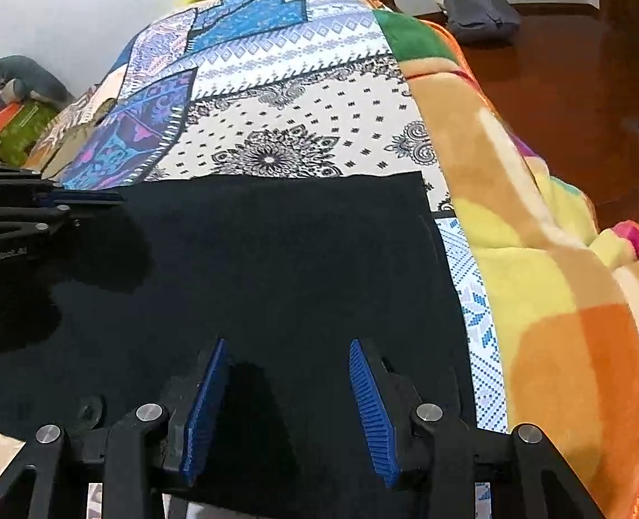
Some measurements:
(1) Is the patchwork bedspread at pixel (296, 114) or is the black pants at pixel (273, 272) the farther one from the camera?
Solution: I'd go with the patchwork bedspread.
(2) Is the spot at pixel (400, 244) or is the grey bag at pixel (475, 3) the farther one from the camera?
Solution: I'd go with the grey bag at pixel (475, 3).
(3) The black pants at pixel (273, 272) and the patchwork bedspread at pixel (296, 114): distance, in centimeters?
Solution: About 18.6 centimeters apart.
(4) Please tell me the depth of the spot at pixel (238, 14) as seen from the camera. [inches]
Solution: Close to 19.4 inches.
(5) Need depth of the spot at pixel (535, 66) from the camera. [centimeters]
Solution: About 105.7 centimeters.
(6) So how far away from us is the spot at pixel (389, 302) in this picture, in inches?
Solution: About 6.1 inches.
